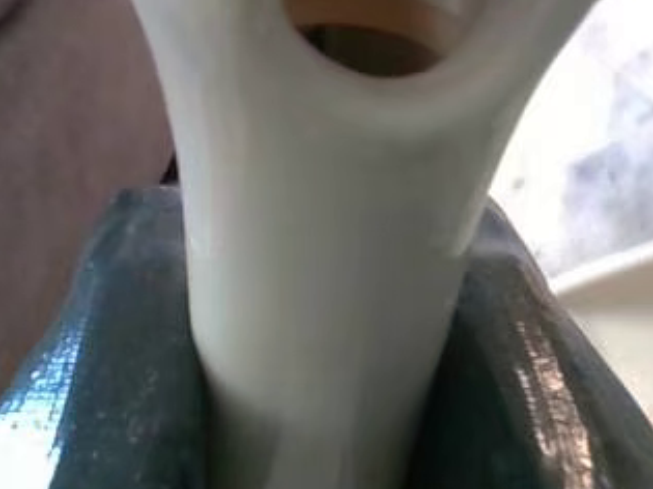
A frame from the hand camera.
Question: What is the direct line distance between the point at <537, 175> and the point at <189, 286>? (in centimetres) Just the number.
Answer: 115.4

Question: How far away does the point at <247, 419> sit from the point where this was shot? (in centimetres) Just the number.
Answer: 6.8

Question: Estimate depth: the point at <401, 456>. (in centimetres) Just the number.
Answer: 7.6

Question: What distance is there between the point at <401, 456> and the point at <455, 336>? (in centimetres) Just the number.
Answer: 1.2

